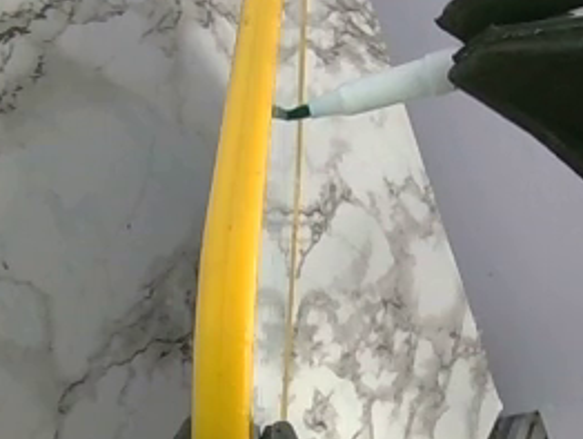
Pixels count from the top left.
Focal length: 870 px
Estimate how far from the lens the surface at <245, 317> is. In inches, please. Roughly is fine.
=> 3in
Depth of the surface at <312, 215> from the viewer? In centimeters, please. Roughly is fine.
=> 45cm
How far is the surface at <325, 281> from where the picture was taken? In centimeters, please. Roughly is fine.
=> 44cm
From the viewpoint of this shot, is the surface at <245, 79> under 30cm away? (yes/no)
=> yes
